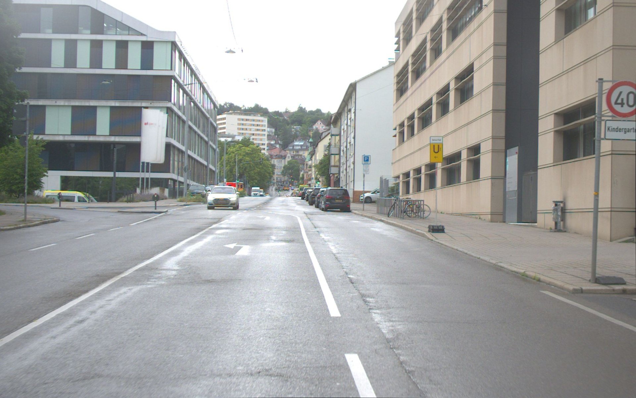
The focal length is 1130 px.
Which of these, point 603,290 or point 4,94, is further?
point 4,94

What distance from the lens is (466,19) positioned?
63778 mm

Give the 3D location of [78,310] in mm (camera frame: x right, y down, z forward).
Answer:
(-2768, 1338, 13200)

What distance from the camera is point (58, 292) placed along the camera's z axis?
15589mm

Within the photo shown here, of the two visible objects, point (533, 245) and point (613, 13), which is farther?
point (613, 13)

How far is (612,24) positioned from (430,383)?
86.8ft

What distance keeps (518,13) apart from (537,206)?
33.4 ft

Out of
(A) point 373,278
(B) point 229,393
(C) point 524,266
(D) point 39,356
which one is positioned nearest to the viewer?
(B) point 229,393

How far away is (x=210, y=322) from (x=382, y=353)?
8.57ft

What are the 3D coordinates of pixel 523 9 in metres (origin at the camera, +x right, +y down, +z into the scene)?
(9.76, -8.64, 53.38)

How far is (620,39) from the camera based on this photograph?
32.5 meters

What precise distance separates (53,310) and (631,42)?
76.0 feet

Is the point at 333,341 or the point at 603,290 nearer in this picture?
the point at 333,341

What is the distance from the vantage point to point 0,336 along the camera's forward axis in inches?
443

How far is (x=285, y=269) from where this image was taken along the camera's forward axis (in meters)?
20.2

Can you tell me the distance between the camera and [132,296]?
1515 cm

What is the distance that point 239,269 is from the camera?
19985 mm

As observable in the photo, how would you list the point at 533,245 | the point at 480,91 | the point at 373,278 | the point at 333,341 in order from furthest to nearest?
the point at 480,91 > the point at 533,245 > the point at 373,278 > the point at 333,341

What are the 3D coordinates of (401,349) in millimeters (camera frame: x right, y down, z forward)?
(809, 1447, 10723)

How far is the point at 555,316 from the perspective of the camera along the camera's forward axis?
14008 millimetres

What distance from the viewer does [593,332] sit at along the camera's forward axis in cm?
1245

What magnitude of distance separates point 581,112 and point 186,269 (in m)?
22.5

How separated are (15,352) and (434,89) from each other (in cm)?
6892
